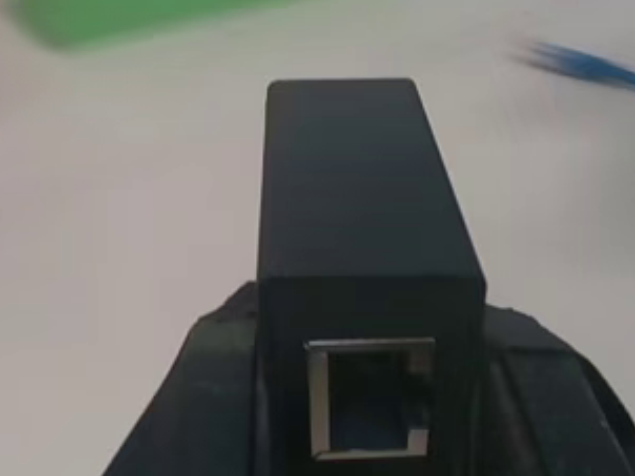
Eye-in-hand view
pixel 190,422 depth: 6.7 cm
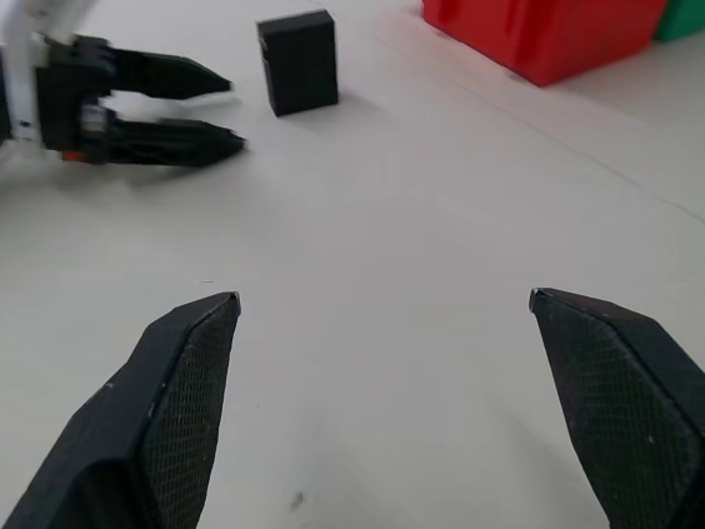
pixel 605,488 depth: 7.6 cm
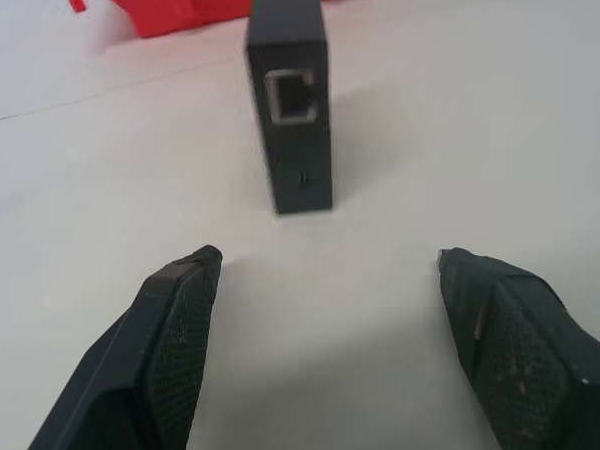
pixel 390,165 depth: 13.5 cm
